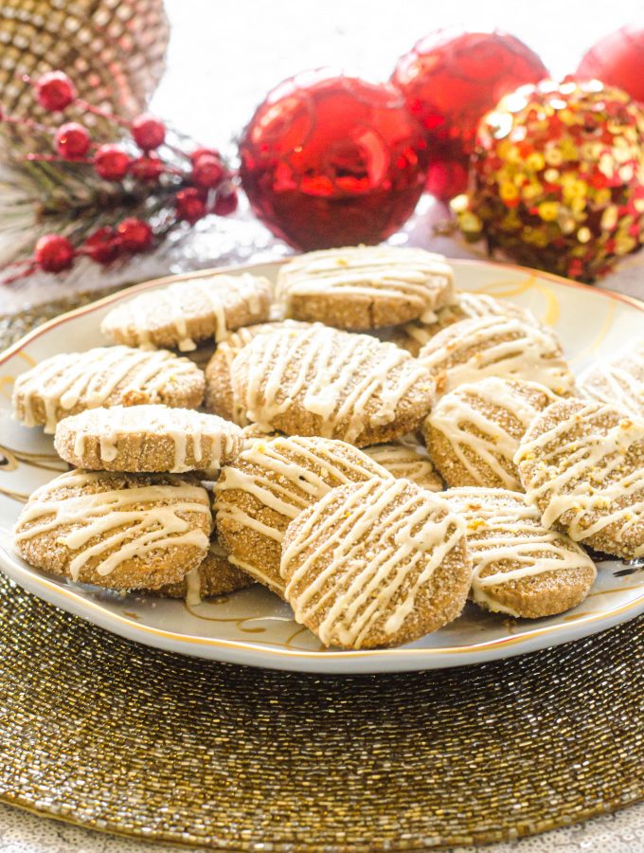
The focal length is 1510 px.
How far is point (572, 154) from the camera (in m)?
0.498
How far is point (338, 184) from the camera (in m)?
0.513
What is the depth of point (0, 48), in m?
0.588
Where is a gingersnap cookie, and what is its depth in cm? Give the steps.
Location: (330, 386)
Edge pixels: (230, 372), (431, 399)
Apparent span = √((431 - 230)² + (399 - 372)²) = 203 px
Physical span ≈ 5.7 cm
Distance from the camera = focal length · physical span / apparent span = 1510 · 5.7 / 203 = 42.4 cm
